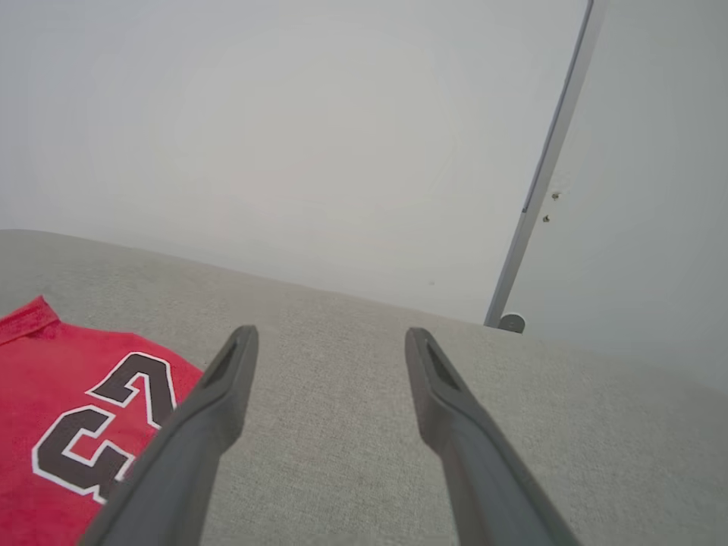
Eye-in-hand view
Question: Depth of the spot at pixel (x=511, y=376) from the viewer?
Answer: 363 mm

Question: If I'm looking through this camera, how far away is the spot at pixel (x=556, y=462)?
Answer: 278 mm

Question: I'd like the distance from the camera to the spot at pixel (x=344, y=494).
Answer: 233 mm

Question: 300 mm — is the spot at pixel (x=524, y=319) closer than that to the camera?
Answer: No

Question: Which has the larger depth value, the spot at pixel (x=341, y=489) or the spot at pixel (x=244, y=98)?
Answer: The spot at pixel (x=244, y=98)

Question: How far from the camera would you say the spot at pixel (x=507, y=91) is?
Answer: 497 mm

